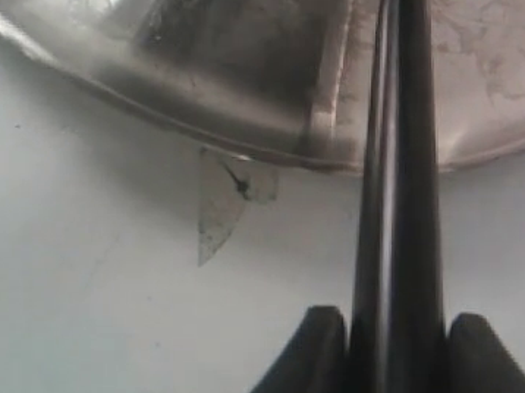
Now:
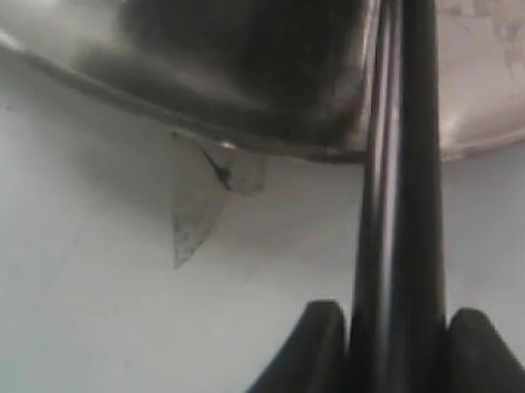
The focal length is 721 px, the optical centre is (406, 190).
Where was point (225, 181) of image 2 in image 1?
[243, 191]
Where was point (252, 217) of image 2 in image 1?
[265, 223]
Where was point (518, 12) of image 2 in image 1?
[500, 49]
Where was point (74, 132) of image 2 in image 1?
[113, 147]
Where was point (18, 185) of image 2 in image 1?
[65, 191]
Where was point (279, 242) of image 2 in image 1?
[288, 245]
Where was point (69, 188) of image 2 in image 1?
[108, 194]
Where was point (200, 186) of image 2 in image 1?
[220, 195]
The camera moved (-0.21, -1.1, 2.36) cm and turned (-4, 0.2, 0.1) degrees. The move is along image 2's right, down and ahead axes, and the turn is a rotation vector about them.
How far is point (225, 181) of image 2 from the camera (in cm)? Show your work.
Same point in image 1: (243, 191)
Lens distortion: small
With the camera's turn undone = (243, 191) rotated by (4, -0.2, -0.1) degrees = (240, 141)
Disparity in y = 141 - 181 = -40 px
Pixels from centre = 141 - 190 = -49 px
Depth = (focal length * move down - pixels from centre * move ahead) / disparity = (721 * (-1.1) - (-49) * 2.36) / (-40) = (-793.1 - (-115.64)) / (-40) = -677.46 / (-40) = 16.9 cm
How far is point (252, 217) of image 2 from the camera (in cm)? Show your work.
Same point in image 1: (265, 223)
Lens distortion: small
With the camera's turn undone = (265, 223) rotated by (4, -0.2, -0.1) degrees = (263, 173)
Disparity in y = 173 - 217 = -44 px
Pixels from centre = 173 - 190 = -17 px
Depth = (focal length * move down - pixels from centre * move ahead) / disparity = (721 * (-1.1) - (-17) * 2.36) / (-44) = (-793.1 - (-40.12)) / (-44) = -752.98 / (-44) = 17.1 cm
